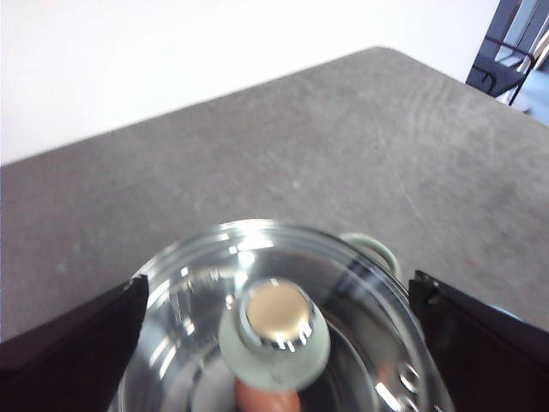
point-to-point distance the surface at (477, 281)–the round knob at (274, 321) ... 37.0 centimetres
measured depth of the surface at (177, 170) ... 60.6 centimetres
the surface at (190, 69) behind the surface at (10, 189) (depth) ... 14.7 centimetres
